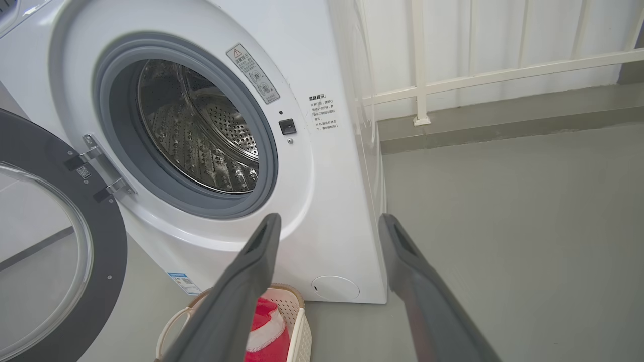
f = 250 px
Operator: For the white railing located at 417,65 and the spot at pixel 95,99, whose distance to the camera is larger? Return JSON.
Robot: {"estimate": "white railing located at 417,65"}
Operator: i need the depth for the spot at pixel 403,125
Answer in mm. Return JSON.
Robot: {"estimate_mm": 1104}
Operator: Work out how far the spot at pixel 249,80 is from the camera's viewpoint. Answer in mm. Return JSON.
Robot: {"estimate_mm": 316}
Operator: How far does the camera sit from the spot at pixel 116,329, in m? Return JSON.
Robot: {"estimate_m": 0.674}
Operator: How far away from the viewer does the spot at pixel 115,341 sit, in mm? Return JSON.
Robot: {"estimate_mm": 636}
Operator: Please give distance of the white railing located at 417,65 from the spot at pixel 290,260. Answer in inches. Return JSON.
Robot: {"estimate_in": 34.1}
